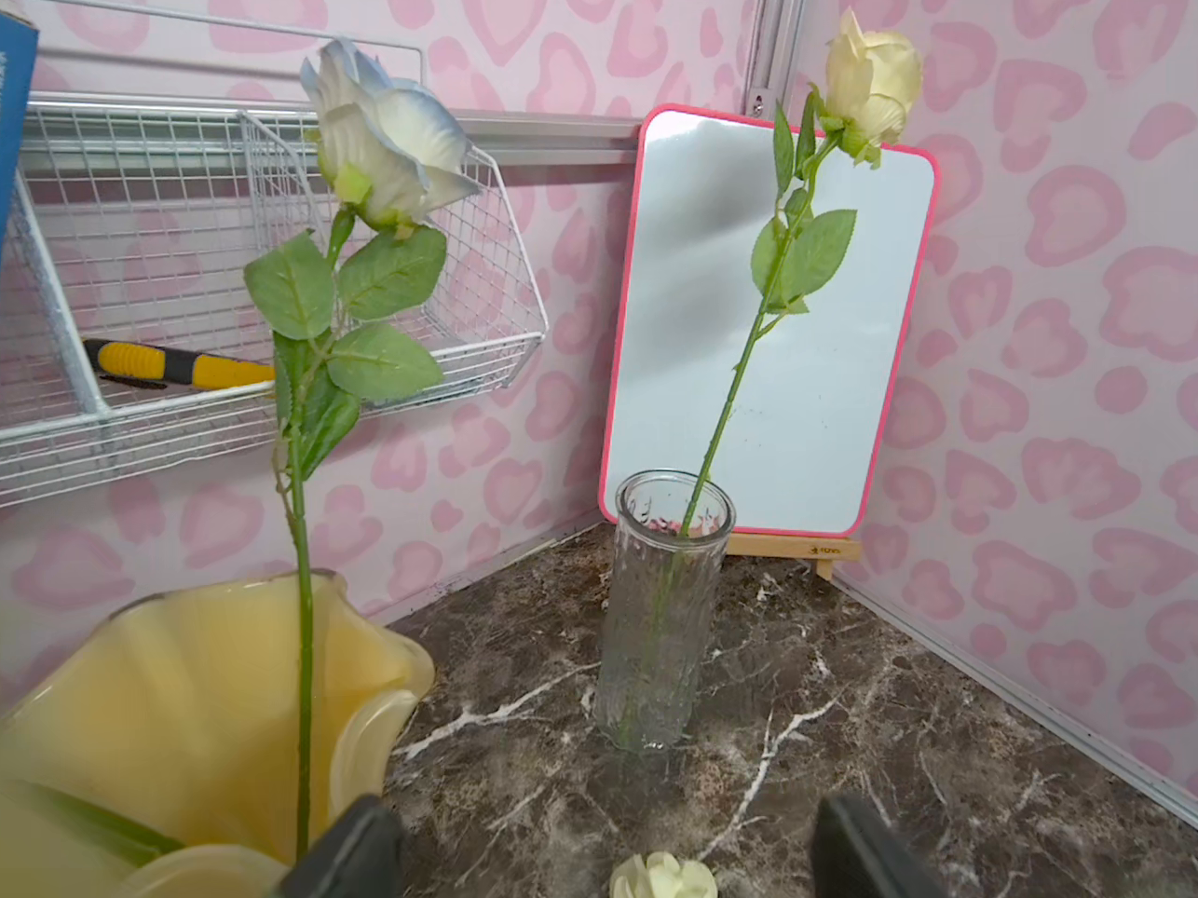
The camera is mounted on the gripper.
will need to grip the cream rose located at (x=872, y=60), how wide is it
Edge to edge, the cream rose located at (x=872, y=60) spans 57 millimetres.
depth from camera for the bare wood easel
Seen from the camera, the bare wood easel lies at a depth of 643 millimetres.
